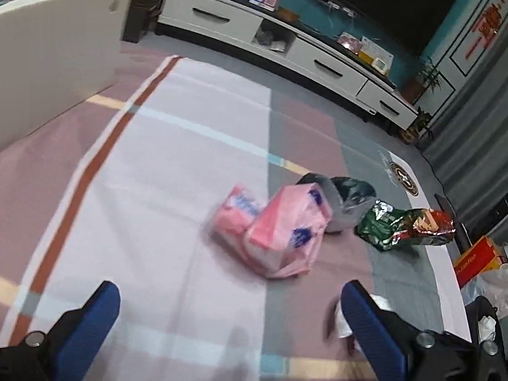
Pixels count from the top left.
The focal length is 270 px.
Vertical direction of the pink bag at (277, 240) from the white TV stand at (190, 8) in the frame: down
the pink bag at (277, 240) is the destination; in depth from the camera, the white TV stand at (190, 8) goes closer
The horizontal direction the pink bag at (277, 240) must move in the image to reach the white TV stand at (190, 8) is left.
